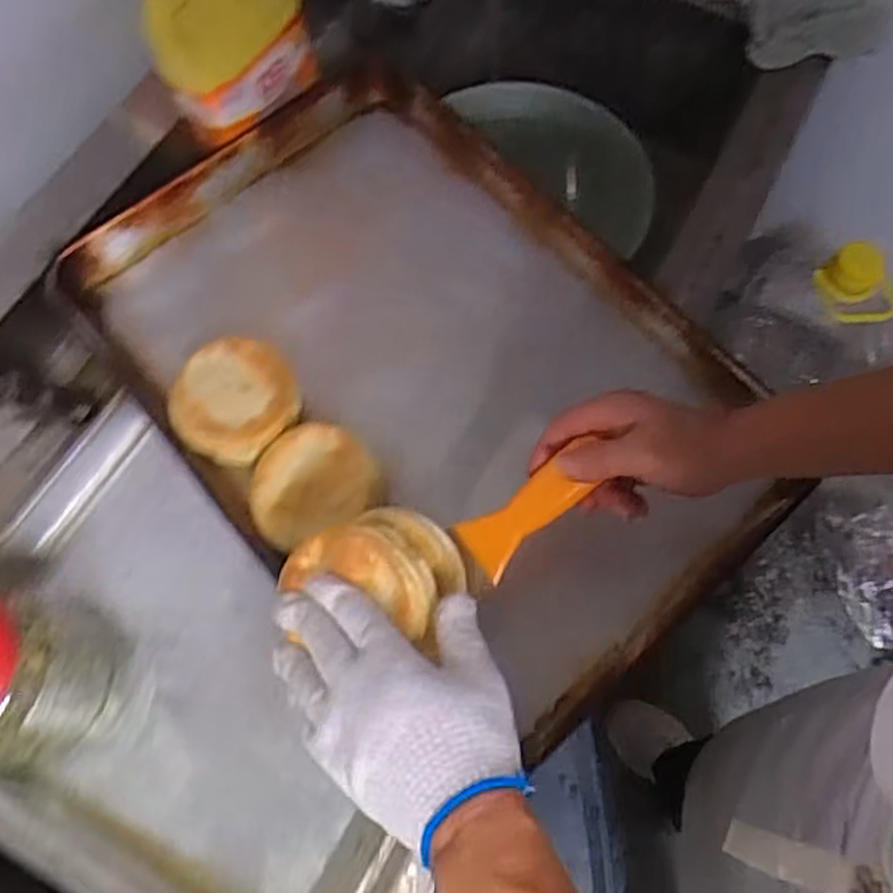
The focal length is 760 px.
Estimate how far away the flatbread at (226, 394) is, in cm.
63.8
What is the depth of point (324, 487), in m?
0.606
